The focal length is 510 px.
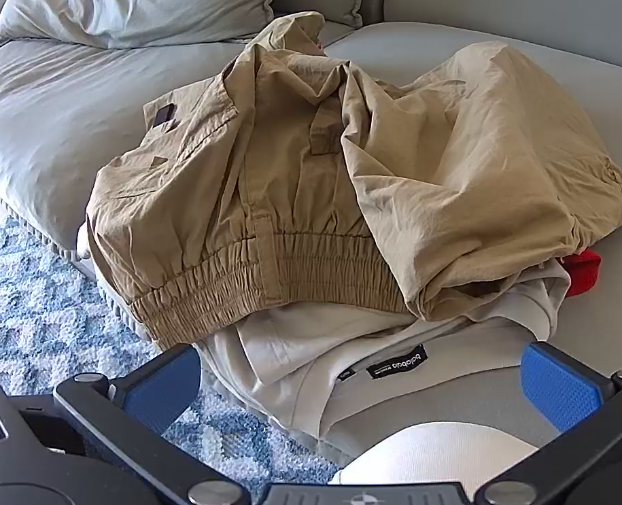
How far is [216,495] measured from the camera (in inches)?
2.46

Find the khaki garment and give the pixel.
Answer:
(334, 170)

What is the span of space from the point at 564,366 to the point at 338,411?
0.735 feet

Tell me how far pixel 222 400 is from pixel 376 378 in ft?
1.571

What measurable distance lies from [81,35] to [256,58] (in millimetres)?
889

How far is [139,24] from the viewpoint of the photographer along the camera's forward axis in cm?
88.9

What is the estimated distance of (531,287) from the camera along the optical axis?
0.973 feet

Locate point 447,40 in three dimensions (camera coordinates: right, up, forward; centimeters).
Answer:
(19.1, 30.3, 65.4)

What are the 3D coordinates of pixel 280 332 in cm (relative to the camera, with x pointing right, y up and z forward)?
(-2.0, -5.0, 31.3)

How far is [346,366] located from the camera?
0.964 ft

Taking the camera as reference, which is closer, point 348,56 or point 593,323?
point 593,323

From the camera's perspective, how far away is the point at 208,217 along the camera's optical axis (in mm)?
318

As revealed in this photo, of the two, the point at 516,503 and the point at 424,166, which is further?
the point at 424,166

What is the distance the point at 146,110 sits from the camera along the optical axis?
1.877 feet

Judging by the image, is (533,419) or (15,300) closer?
(533,419)

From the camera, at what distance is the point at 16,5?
1.065m

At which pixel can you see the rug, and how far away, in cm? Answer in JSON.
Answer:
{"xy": [21, 306], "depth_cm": 95.5}

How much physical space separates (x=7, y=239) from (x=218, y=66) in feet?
2.640

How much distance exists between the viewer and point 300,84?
311 millimetres
